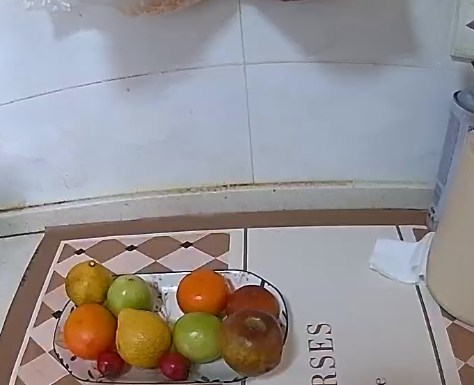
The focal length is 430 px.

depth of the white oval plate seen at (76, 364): 43.6 cm.
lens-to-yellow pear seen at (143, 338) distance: 41.0 cm.
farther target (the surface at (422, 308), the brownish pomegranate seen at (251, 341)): The surface at (422, 308).
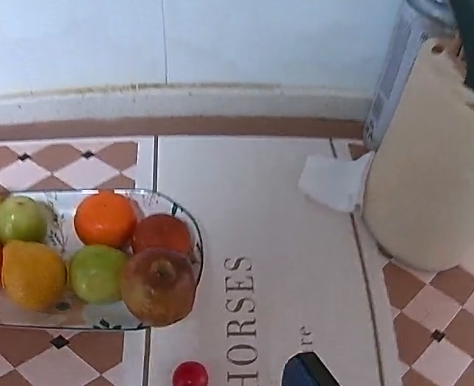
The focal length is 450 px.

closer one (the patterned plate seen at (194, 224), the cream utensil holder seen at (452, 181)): The cream utensil holder.
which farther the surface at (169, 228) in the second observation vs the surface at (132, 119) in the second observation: The surface at (132, 119) in the second observation.
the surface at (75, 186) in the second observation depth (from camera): 50.1 cm.
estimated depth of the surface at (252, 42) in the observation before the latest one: 50.7 cm.
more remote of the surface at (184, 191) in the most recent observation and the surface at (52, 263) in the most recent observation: The surface at (184, 191) in the most recent observation.
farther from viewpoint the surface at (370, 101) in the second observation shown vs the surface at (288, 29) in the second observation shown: The surface at (370, 101) in the second observation shown.
